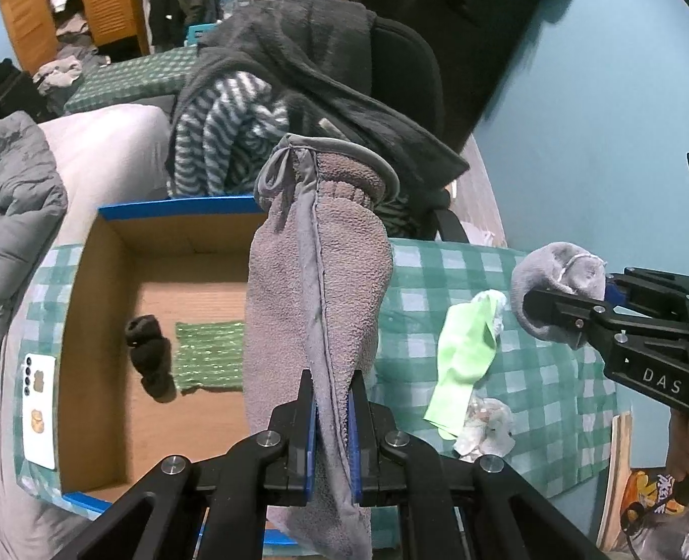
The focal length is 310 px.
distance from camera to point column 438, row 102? about 44.0 cm
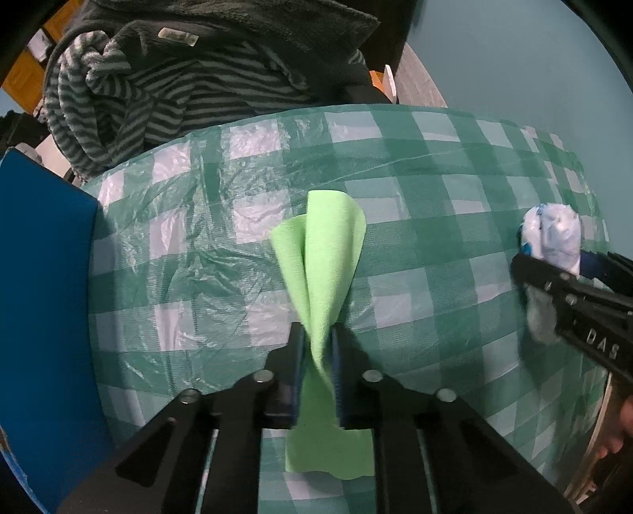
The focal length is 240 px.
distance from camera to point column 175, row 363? about 12.3 cm
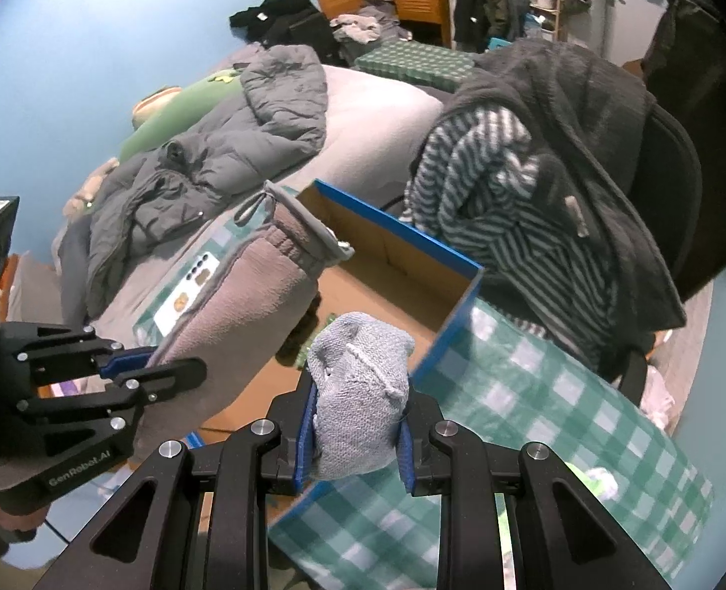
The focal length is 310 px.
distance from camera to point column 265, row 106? about 88.4 cm
